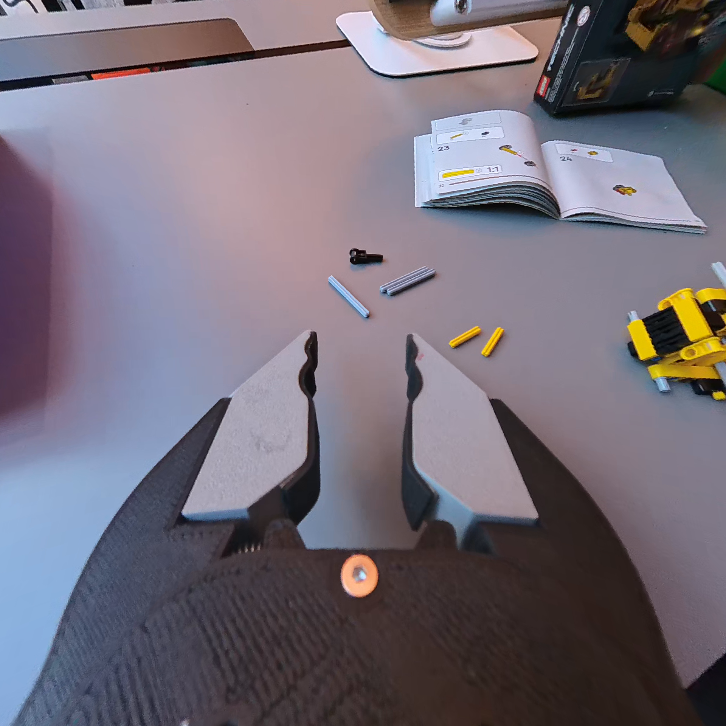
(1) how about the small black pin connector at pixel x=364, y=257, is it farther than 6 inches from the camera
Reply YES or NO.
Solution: YES
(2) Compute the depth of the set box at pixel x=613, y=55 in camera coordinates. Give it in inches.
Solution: around 11.1 inches
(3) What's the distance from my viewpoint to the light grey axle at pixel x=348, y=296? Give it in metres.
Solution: around 0.199 metres
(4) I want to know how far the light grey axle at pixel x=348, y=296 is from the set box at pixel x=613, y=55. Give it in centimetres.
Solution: around 35.0 centimetres
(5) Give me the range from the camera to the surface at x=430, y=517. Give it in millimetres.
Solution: around 72 millimetres
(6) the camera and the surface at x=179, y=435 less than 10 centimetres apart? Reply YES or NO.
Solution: NO
